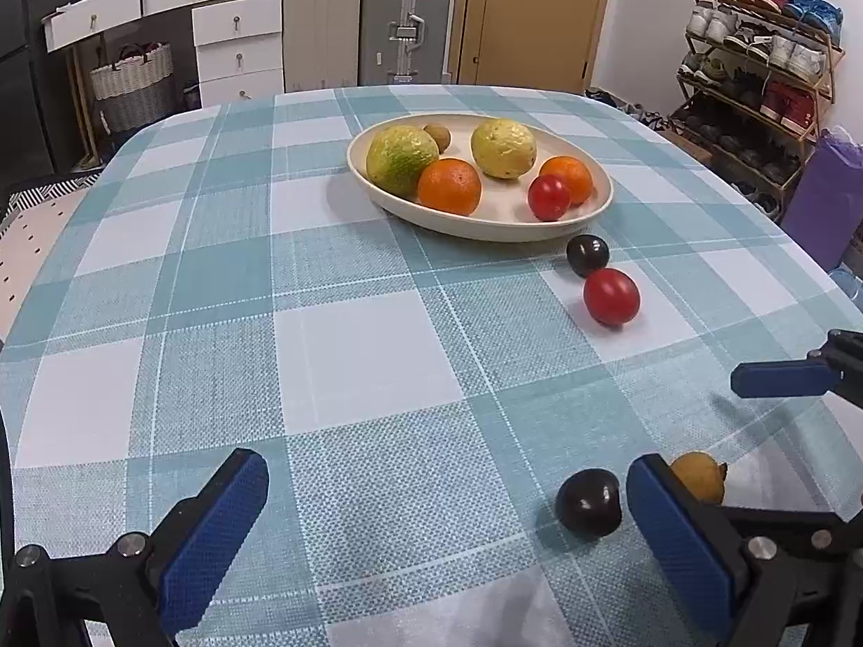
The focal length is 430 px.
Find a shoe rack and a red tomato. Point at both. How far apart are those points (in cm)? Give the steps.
Shoe rack: at (770, 72), depth ≈ 103.4 cm
Red tomato: at (611, 296), depth ≈ 20.6 cm
Offset in the image plane ≈ 146.0 cm
Depth offset = 103.4 - 20.6 = 82.8 cm
Distance = √(offset in the image plane² + depth offset²) = √(146.0² + 82.8²) = 167.8 cm
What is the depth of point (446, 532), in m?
0.140
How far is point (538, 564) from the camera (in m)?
0.133
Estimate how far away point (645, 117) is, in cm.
177.2
